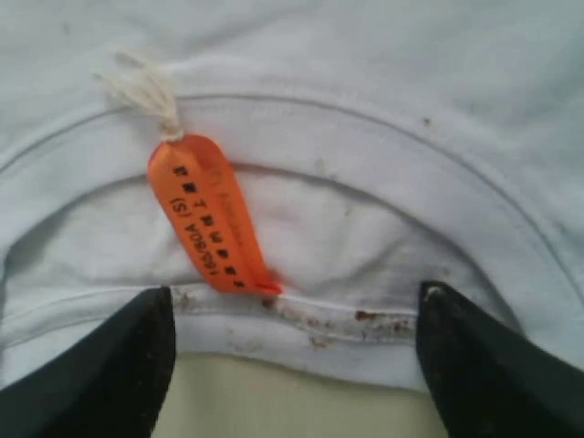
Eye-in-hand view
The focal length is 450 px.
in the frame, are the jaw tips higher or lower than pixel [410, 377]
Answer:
Higher
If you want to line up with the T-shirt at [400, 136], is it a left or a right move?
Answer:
Right
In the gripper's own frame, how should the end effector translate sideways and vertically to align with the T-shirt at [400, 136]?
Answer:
25 millimeters right, 48 millimeters up
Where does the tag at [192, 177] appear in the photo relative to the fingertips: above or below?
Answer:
Above
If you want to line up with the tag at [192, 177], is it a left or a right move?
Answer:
Left
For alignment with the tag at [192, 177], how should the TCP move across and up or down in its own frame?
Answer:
26 millimeters left, 38 millimeters up
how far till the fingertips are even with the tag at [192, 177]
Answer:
5 millimeters
